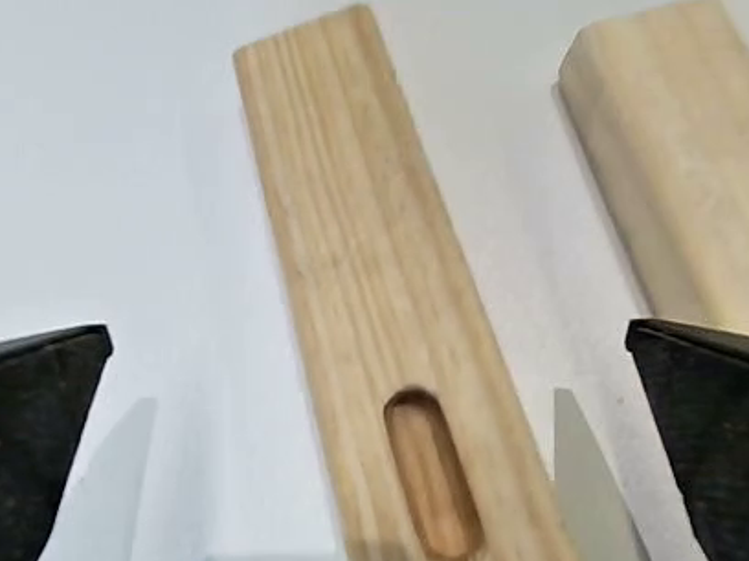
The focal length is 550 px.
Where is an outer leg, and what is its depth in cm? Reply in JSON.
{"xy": [413, 453], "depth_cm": 10.6}
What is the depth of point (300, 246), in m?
0.126
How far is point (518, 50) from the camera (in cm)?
16.8
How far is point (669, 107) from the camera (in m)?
0.134
